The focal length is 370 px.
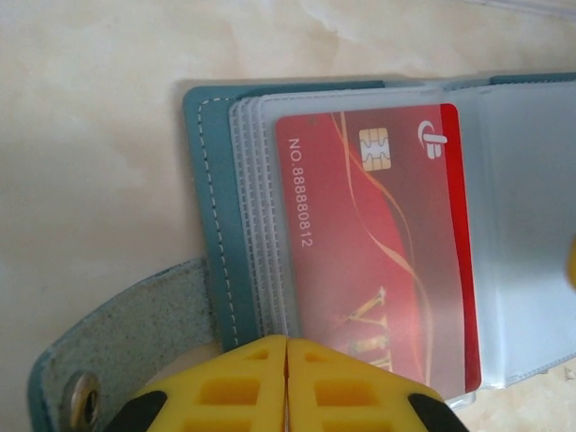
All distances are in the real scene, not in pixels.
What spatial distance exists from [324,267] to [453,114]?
0.191ft

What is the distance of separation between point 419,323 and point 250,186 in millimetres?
62

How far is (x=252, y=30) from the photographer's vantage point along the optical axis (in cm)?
9.8

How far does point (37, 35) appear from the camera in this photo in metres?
0.080

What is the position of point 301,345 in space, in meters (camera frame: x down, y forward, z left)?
(0.029, 0.083, -0.003)

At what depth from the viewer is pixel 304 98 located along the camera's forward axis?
93mm

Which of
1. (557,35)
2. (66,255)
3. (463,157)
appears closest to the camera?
(66,255)

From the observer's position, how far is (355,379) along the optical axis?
0.070 m

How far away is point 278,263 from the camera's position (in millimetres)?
92

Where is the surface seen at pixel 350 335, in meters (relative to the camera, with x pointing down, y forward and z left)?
(0.032, 0.098, -0.017)

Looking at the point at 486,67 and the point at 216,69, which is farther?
the point at 486,67

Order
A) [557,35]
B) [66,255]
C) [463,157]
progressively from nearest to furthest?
[66,255], [463,157], [557,35]

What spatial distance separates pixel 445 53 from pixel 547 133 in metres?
0.044

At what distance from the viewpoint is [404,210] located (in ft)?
0.333

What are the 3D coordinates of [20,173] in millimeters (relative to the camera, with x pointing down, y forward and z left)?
(-9, 79, 58)

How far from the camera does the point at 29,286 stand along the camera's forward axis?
0.079 m

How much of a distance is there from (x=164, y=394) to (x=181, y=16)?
0.085 m

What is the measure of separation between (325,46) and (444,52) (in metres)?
0.044

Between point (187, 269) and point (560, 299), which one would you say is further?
point (560, 299)

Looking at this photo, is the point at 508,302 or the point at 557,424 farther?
the point at 557,424

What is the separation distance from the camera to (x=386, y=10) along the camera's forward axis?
0.371ft

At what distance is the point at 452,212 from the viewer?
10.8 cm

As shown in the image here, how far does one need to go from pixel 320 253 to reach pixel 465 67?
0.278 feet
